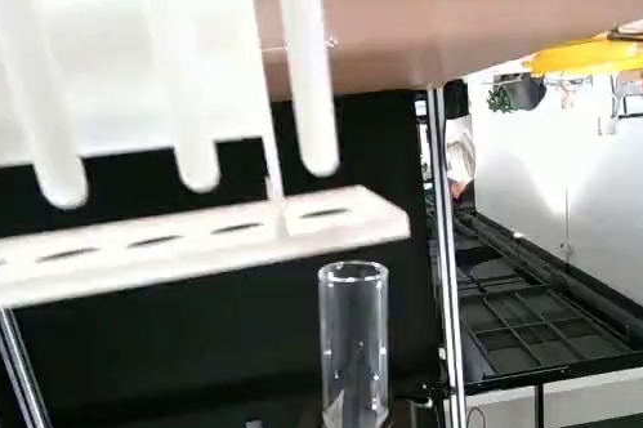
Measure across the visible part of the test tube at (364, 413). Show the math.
Real size ≈ 1.8 cm
Edge pixels: (324, 413), (387, 413)
Size in pixels = 387 - 324 = 63 px
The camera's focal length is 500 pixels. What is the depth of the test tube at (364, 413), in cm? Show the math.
Depth = focal length · real size / size in pixels = 500 · 1.8 / 63 = 14.3 cm
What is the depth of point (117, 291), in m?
1.286
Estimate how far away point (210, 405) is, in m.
1.409
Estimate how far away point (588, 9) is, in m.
0.377
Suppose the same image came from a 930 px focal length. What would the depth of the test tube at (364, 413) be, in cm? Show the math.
Depth = focal length · real size / size in pixels = 930 · 1.8 / 63 = 26.6 cm
